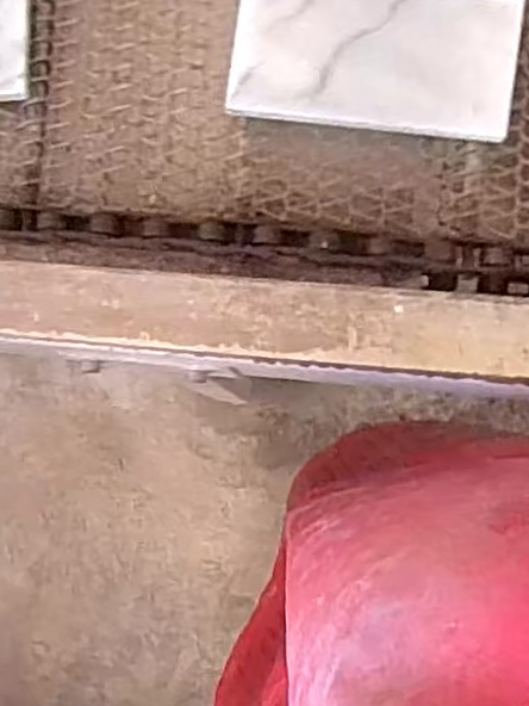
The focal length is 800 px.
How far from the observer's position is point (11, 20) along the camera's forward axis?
19.43 inches

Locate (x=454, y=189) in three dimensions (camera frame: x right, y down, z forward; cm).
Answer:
(10.9, -9.4, 48.8)

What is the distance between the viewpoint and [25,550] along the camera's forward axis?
1.296m

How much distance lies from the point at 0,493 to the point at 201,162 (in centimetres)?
98.2

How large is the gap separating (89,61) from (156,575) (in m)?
0.939

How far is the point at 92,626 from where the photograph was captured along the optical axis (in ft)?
4.169

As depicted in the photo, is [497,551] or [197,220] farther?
[197,220]

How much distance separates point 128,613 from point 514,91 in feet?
3.391

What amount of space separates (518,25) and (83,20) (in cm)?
25.8

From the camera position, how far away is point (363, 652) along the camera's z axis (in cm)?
32.7

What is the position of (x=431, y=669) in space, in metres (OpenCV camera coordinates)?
(0.061, 0.116, 0.290)

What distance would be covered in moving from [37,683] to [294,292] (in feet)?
3.466

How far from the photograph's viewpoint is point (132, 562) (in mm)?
1277

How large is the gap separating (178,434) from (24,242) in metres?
0.820

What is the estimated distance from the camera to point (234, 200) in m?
0.485

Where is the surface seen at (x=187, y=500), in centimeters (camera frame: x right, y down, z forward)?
(-12.7, 24.2, 128.2)

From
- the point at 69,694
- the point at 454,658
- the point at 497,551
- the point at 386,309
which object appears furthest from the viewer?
the point at 69,694

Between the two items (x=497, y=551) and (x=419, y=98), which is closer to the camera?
(x=497, y=551)

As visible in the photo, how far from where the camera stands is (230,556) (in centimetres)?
127.5

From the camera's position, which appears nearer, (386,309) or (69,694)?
(386,309)

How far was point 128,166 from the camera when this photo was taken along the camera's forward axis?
49.8cm

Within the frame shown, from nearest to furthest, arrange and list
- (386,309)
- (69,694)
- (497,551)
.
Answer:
1. (497,551)
2. (386,309)
3. (69,694)

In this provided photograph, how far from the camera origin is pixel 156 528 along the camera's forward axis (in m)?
1.279
